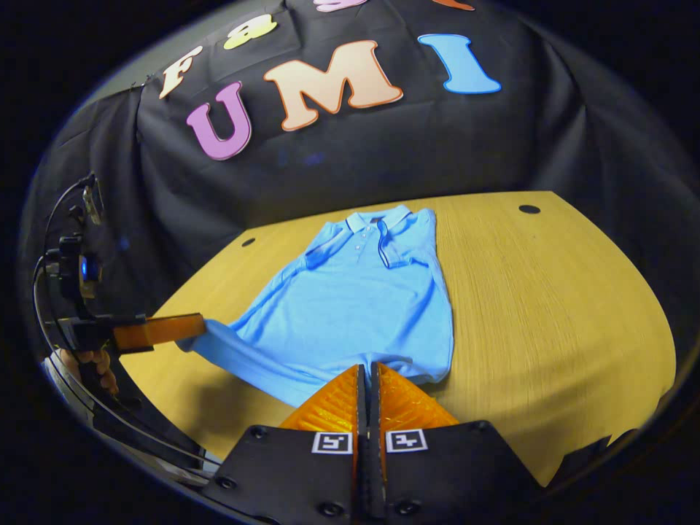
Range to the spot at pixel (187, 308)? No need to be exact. 48cm
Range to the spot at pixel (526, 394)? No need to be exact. 14cm
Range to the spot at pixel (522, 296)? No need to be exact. 25cm
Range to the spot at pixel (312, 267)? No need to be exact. 46cm
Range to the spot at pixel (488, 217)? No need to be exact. 45cm
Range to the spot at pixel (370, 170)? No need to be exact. 63cm
